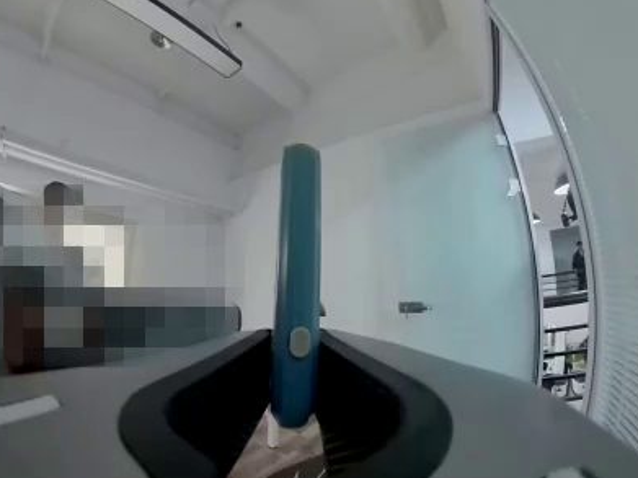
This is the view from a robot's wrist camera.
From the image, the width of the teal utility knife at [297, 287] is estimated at 1.6 centimetres.
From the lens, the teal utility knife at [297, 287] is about 8.8 centimetres away.
